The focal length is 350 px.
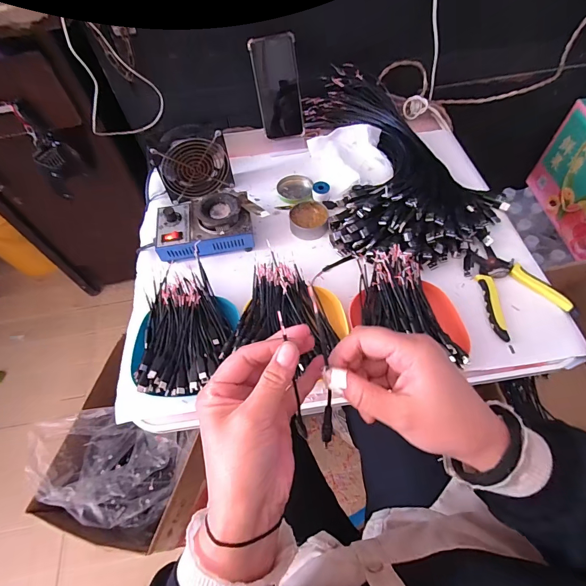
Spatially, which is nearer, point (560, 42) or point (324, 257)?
point (324, 257)

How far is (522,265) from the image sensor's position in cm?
52.1

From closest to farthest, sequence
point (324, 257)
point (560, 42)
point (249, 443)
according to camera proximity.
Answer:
point (249, 443) < point (324, 257) < point (560, 42)

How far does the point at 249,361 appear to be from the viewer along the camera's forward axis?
265mm

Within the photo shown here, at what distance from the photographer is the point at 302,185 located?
64.0 centimetres

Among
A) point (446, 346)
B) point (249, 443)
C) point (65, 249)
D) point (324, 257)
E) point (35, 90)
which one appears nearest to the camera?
point (249, 443)

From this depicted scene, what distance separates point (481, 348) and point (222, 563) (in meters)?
0.391

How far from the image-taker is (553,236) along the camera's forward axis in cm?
89.5

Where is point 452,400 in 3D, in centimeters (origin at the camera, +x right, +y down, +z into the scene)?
(10.6, 7.1, 23.5)

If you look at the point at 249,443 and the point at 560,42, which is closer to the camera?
the point at 249,443

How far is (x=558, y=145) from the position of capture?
856 millimetres

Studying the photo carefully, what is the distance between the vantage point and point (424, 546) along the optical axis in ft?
1.001

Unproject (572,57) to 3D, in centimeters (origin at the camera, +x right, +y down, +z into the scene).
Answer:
(56.3, -47.4, 71.2)

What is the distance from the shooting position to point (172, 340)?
44.7cm

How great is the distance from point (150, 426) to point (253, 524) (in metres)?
0.252

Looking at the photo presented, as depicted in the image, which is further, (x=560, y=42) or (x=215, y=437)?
(x=560, y=42)

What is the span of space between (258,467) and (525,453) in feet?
0.575

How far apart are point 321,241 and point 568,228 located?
681 mm

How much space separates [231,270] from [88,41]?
44.6 centimetres

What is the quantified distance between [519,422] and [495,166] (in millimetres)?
851

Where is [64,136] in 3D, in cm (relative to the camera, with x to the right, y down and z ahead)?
(-46.4, -31.8, 71.8)

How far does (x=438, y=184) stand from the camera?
0.588 m

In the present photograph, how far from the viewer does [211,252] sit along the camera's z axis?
550mm
